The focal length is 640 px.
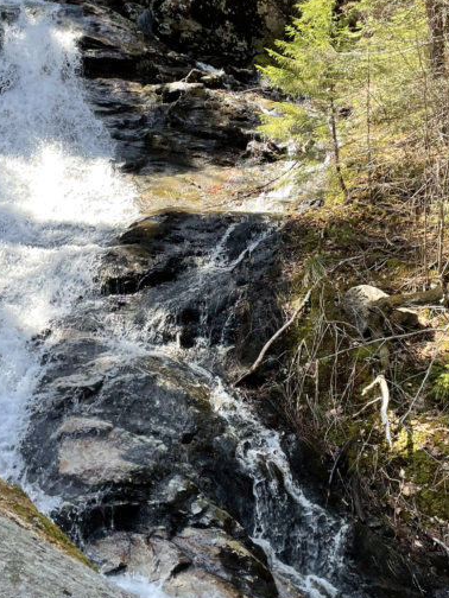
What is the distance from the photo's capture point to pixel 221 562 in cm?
613

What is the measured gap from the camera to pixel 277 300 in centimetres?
883

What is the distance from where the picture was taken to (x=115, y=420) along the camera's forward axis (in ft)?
25.2

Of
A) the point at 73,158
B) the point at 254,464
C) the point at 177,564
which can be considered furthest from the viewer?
the point at 73,158

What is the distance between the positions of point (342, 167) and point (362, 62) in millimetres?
1879

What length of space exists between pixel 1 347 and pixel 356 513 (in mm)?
5138

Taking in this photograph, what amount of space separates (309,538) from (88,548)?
2194 millimetres

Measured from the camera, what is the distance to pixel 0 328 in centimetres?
926

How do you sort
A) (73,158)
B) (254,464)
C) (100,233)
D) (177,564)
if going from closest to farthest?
(177,564), (254,464), (100,233), (73,158)

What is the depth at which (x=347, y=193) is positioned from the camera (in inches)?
362

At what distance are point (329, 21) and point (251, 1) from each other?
29.0 ft

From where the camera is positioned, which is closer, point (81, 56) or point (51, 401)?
point (51, 401)

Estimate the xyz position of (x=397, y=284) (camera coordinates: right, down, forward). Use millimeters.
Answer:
(2060, -213, 7812)

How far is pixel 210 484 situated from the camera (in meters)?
7.08

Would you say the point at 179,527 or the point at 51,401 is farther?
the point at 51,401

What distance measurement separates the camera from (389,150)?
345 inches

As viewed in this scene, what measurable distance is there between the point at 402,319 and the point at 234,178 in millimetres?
6416

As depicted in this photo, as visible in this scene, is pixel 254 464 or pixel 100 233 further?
pixel 100 233

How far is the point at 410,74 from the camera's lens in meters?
7.07

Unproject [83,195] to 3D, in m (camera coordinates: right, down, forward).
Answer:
(-2.84, -2.12, 12.62)

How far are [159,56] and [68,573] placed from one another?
1549cm

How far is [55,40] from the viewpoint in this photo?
15478 mm

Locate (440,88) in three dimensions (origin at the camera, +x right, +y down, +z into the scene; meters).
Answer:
(2.16, -2.13, 6.30)
